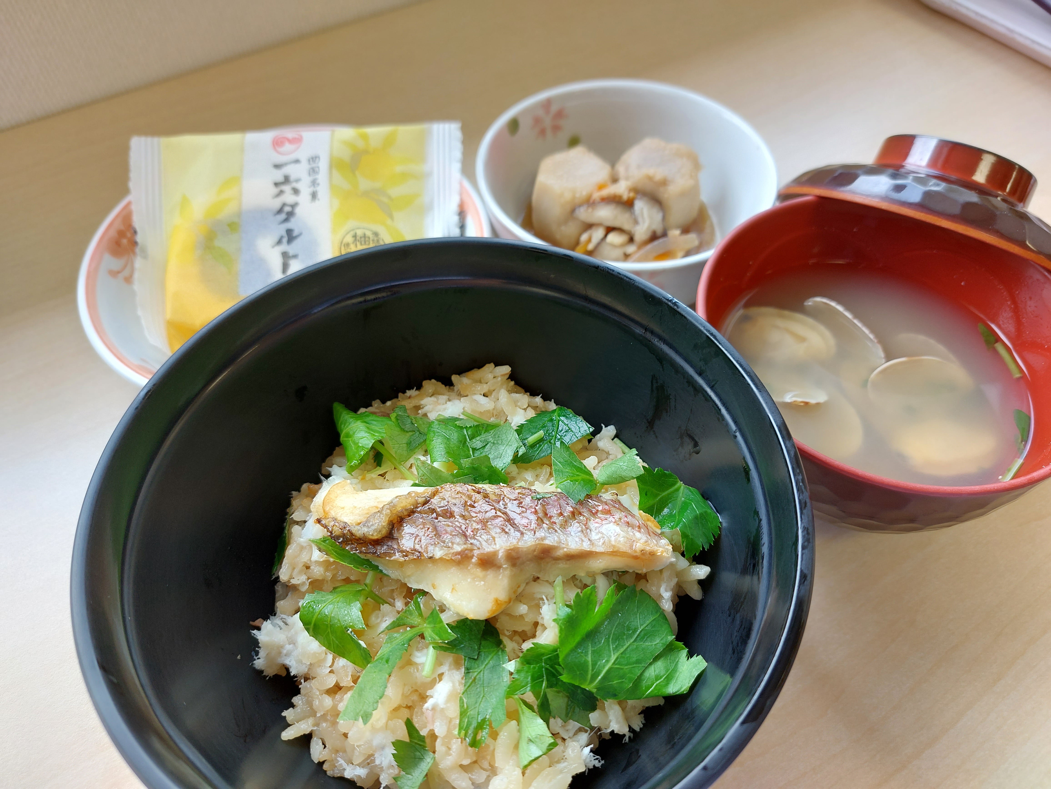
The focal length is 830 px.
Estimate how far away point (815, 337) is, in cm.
25.0
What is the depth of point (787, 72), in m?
0.339
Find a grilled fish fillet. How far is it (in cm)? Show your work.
Location: (489, 539)
Edges: (319, 520), (672, 551)
Apparent size = sqrt((672 - 319)**2 + (551 - 520)**2) = 354 px
Real size ~ 8.0 cm
Distance = focal length * real size / apparent size = 830 * 8.0 / 354 = 18.8 cm
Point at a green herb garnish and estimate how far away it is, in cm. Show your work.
Location: (484, 688)
Edges: (474, 747), (493, 627)
Apparent size = sqrt((493 - 474)**2 + (747 - 627)**2) = 121 px
Real size ~ 2.7 cm
Distance = focal length * real size / apparent size = 830 * 2.7 / 121 = 18.5 cm
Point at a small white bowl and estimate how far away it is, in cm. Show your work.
Location: (610, 139)
Edges: (481, 141), (776, 175)
Apparent size = sqrt((776 - 481)**2 + (175 - 141)**2) = 297 px
Real size ~ 10.7 cm
Distance = focal length * real size / apparent size = 830 * 10.7 / 297 = 29.9 cm
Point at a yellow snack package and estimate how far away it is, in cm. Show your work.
Location: (275, 207)
Edges: (140, 248), (461, 154)
Apparent size = sqrt((461 - 140)**2 + (248 - 154)**2) = 334 px
Real size ~ 11.5 cm
Distance = focal length * real size / apparent size = 830 * 11.5 / 334 = 28.6 cm
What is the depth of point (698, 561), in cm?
20.4
